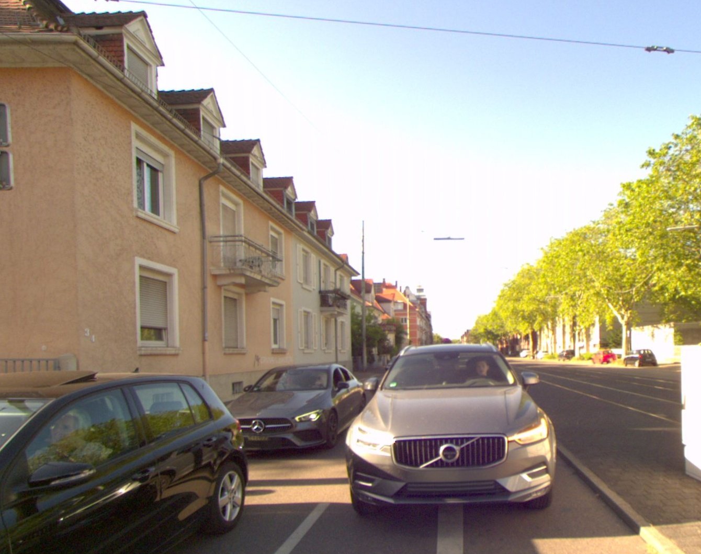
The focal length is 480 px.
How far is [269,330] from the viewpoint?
20068 mm

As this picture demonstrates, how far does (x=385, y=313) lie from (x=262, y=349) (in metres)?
49.4

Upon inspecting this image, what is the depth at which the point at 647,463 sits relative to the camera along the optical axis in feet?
17.7

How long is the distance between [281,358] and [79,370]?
436 inches

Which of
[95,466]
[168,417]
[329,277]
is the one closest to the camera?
[95,466]

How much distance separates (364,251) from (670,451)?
34599mm

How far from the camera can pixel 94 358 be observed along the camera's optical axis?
1087 cm

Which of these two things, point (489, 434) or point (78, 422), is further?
point (489, 434)

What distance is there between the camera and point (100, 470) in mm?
3258

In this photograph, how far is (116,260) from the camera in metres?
11.9

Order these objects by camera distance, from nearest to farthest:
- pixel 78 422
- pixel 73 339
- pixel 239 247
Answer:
pixel 78 422
pixel 73 339
pixel 239 247

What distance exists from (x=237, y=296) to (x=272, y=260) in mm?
1731

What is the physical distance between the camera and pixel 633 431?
293 inches

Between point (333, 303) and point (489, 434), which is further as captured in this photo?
point (333, 303)

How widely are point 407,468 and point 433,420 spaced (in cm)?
64

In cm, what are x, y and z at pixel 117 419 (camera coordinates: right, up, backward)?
(-155, -100, -355)

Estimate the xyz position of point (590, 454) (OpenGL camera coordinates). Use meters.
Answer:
(3.48, -2.52, -6.07)

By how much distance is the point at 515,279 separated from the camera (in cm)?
7369

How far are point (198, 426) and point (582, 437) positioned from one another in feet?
20.4

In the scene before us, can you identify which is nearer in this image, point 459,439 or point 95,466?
point 95,466

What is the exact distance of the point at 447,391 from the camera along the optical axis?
6.93 meters

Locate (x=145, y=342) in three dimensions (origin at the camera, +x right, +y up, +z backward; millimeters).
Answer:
(-4928, -1735, -13084)

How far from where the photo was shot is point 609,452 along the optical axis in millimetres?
6168
